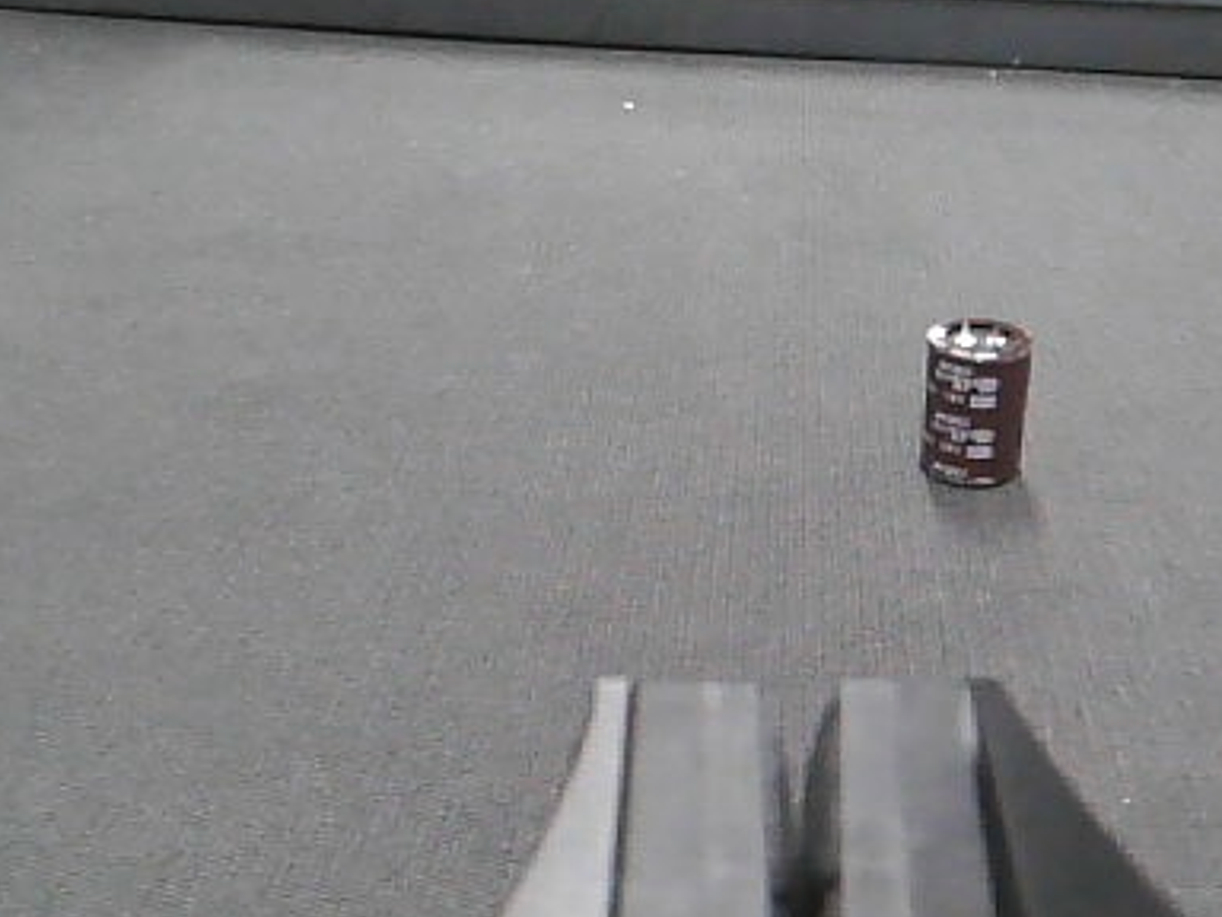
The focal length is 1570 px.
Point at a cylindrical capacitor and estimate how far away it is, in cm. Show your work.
Position in the image: (972, 402)
Edge pixels: (972, 489), (980, 320)
Size in the image = √((980 - 972)² + (489 - 320)²) = 169 px
True size ≈ 4.9 cm
Distance from the camera = focal length × true size / size in the image = 1570 × 4.9 / 169 = 45.5 cm
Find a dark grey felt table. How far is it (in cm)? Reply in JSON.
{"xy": [262, 358], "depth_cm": 50.4}
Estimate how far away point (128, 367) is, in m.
0.492
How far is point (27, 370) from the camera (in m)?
0.486
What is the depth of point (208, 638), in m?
0.370
